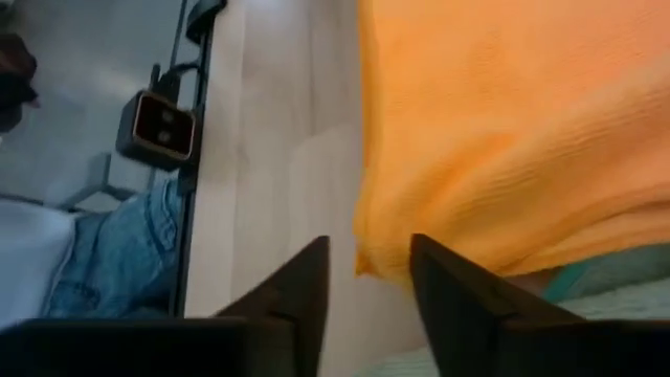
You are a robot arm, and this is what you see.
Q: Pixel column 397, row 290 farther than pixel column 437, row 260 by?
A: Along the optical axis, pixel column 397, row 290 is offset behind pixel column 437, row 260 by 6.5 cm.
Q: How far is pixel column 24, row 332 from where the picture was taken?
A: The distance from the camera to pixel column 24, row 332 is 3.5 cm.
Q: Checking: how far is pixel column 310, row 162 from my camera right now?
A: The scene depth at pixel column 310, row 162 is 20.1 cm.
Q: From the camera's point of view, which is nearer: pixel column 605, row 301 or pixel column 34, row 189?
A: When pixel column 605, row 301 and pixel column 34, row 189 are compared by distance to the camera, the closer is pixel column 605, row 301.
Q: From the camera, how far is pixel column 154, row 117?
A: The picture puts pixel column 154, row 117 at a depth of 24.4 cm.
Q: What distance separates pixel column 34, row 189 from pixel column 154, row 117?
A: The actual distance between pixel column 34, row 189 and pixel column 154, row 117 is close to 245.9 cm.
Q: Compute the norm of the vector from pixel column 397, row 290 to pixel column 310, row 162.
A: As the crow flies, pixel column 397, row 290 to pixel column 310, row 162 is 9.0 cm.
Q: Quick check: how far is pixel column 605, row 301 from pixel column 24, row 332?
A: Taking depth into account, pixel column 605, row 301 and pixel column 24, row 332 are 13.1 cm apart.
